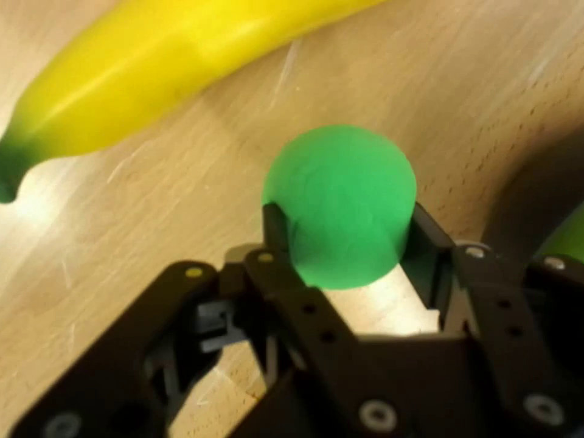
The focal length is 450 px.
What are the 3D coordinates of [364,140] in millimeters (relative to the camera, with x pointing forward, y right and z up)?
(158, 25, 28)

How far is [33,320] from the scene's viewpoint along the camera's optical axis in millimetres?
231

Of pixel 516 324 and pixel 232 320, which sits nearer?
pixel 516 324

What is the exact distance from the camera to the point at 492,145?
0.701 ft

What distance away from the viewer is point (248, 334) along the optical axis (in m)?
0.121

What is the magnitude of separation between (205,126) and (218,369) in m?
0.145

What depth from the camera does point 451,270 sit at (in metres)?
0.130

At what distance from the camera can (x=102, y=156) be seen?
0.639 ft

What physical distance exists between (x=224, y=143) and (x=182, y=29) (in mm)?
60

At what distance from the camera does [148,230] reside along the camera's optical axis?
214 millimetres

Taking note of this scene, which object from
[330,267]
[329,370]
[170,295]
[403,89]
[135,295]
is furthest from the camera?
[135,295]

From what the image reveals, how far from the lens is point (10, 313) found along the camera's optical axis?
227 millimetres

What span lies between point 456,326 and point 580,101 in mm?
152

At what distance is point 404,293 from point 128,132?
16.6cm

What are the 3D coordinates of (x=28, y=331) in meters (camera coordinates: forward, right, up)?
(0.234, -0.140, -0.060)

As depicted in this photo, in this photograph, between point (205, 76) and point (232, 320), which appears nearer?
point (232, 320)

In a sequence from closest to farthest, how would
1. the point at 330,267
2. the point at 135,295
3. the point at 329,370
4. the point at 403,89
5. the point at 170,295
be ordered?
the point at 329,370 → the point at 170,295 → the point at 330,267 → the point at 403,89 → the point at 135,295

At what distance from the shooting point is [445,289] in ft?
0.448

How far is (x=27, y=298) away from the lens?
0.736ft

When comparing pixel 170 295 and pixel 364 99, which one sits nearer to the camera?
pixel 170 295

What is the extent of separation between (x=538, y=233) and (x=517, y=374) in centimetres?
11.1

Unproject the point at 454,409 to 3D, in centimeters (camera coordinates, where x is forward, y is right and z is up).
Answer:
(7.7, 2.8, -3.3)

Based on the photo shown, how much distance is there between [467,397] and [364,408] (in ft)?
0.077
